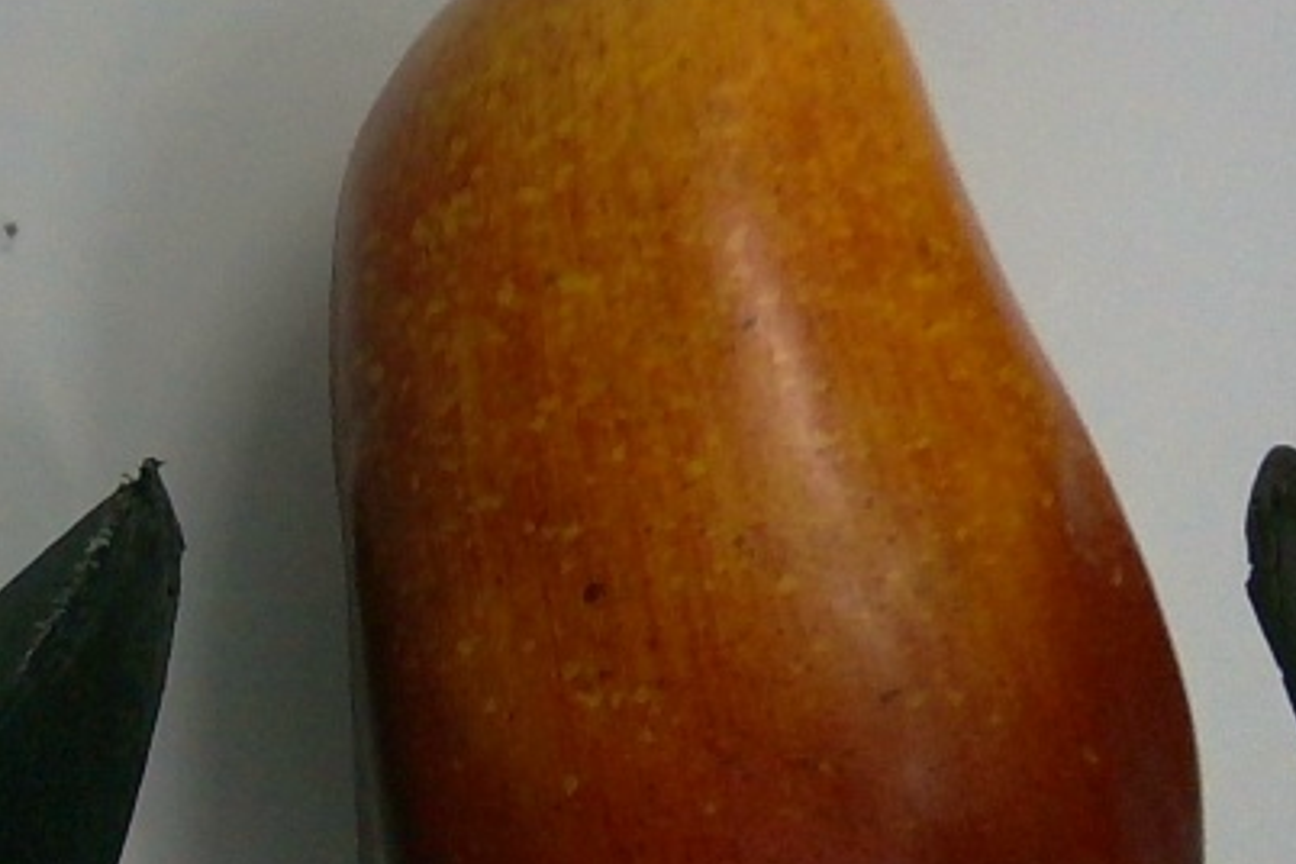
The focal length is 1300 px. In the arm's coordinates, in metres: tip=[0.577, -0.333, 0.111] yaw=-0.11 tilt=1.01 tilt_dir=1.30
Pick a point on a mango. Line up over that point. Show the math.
Mango: pixel (739, 507)
Spot straight below the gripper: (701, 536)
Error right in the image ≈ -0.006 m (measured parallel to the ground, though from here the point appears right of the landing spot)
Error up in the image ≈ -0.004 m
Image right, in the arm's axes = (cos(yaw), sin(yaw)) = (cos(-0.11), sin(-0.11)) = (0.994, -0.110)
Image up, in the arm's axes = (-sin(yaw), cos(yaw)) = (0.110, 0.994)
Move = error right × image right + error up × image up = -0.006 × (0.994, -0.110) + (-0.004) × (0.110, 0.994) = (-0.006, -0.003) m
New position = tip + move = (0.577, -0.333) + (-0.006, -0.003) = (0.571, -0.336) m
Distance to move = √((-0.006)² + (-0.003)²) = 0.007 m
Already lined up (within 0.02 m)? 0.007 < 0.02, so yes
